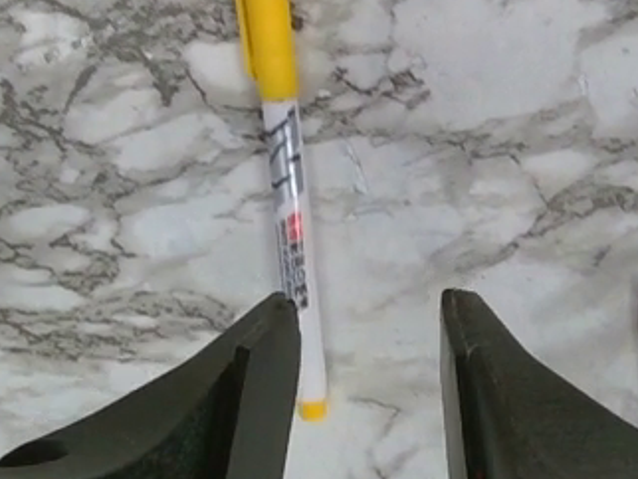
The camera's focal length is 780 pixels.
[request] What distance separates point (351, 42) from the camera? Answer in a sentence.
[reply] The depth is 22.1cm.
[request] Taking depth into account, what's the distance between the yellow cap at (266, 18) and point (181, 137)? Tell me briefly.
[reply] Somewhere around 4.3cm.
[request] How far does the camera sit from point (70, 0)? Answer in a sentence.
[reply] It's 21.3cm away.
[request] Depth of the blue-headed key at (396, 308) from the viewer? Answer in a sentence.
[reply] I can't spot any blue-headed key.
